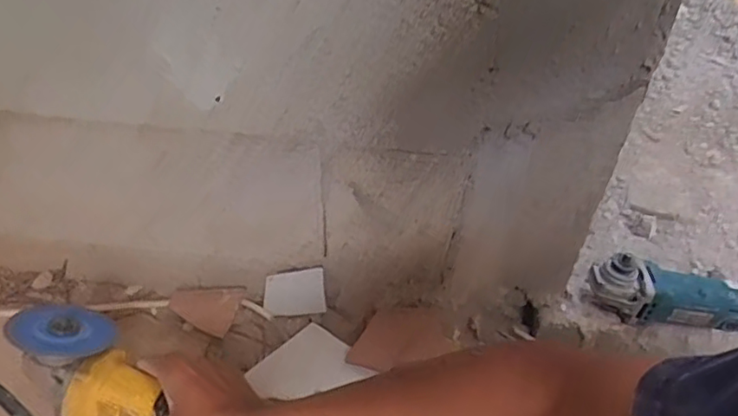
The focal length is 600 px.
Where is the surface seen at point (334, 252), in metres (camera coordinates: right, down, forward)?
(-0.044, 0.057, 0.762)

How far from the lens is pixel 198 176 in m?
0.706

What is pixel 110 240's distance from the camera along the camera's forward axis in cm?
79.1

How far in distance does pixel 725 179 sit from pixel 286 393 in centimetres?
95.2

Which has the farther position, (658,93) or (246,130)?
(658,93)

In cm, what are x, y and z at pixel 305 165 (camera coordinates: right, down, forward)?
(-7.2, -4.8, 67.9)

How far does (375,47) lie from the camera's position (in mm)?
580

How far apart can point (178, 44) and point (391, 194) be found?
0.279m

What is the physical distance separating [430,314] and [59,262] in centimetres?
51.5

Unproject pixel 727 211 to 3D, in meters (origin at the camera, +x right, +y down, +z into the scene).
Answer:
(0.649, 0.005, 1.081)

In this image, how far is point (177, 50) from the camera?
1.991 feet

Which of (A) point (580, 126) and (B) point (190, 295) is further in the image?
(B) point (190, 295)

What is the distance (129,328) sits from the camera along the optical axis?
0.802 meters

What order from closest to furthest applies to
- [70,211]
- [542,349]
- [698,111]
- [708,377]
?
[708,377]
[542,349]
[70,211]
[698,111]

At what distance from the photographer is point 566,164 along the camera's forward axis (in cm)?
64.0

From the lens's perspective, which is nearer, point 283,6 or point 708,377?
point 708,377

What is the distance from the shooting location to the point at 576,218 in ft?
2.272

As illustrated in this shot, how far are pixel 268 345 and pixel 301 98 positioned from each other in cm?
34.4

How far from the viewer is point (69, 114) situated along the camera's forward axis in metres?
0.665

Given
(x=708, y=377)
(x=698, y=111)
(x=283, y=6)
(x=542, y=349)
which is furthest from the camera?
(x=698, y=111)

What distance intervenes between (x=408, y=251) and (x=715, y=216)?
65.7cm

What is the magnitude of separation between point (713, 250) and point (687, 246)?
4.2cm

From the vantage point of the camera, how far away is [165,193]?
727 mm
